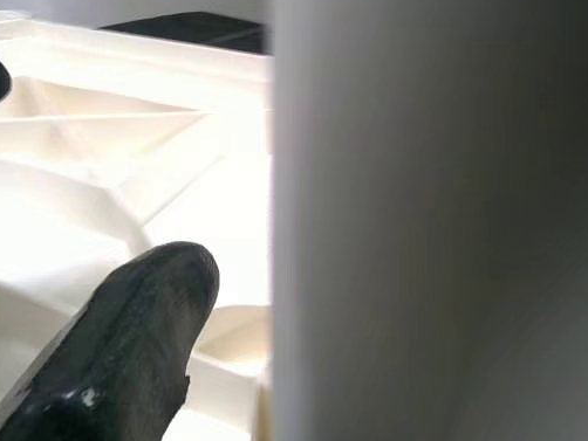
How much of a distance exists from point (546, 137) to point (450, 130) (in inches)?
0.67

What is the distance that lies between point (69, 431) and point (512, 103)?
83mm

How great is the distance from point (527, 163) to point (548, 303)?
2.8 cm

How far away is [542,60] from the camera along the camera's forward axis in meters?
0.078

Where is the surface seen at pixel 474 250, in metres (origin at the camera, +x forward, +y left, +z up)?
(0.091, -0.035, -0.006)

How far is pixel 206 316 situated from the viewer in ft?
0.298

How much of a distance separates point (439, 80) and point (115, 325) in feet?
0.235

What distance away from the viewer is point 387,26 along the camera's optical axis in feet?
0.328

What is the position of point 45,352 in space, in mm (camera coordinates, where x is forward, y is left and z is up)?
(65, 33, -18)

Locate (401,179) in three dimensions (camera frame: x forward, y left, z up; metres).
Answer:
(0.099, -0.023, 0.009)

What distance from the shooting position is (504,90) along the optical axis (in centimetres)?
8.2

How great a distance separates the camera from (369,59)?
10.5 centimetres

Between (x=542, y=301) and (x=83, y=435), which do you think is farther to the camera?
(x=542, y=301)

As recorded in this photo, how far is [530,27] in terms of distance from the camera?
78 millimetres

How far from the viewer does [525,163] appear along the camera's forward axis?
0.271ft

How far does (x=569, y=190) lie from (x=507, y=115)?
1.7cm

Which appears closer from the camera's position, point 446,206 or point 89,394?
point 89,394

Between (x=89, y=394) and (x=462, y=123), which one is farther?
(x=462, y=123)

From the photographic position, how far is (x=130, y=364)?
0.207ft

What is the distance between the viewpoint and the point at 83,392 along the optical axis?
0.057m
